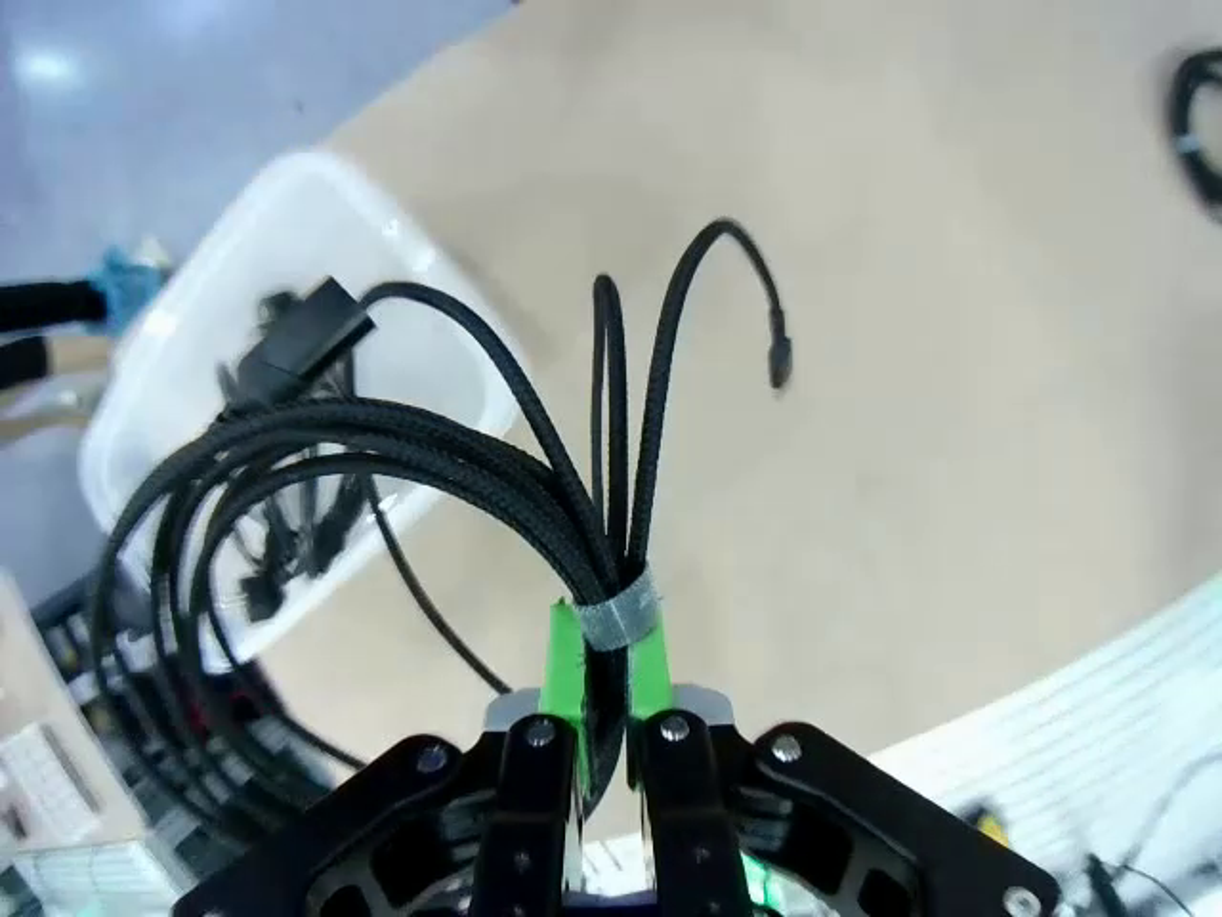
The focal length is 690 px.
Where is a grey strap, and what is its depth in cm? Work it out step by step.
Position in the image: (617, 621)
Endpoints: (585, 635), (657, 596)
Span in pixels = sqrt((657 - 585)^2 + (635 - 596)^2) = 82 px
Actual span ≈ 1.6 cm
Depth = focal length * actual span / span in pixels = 690 * 1.6 / 82 = 13.5 cm
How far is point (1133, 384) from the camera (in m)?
0.37
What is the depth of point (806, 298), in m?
0.41
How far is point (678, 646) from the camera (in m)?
0.48
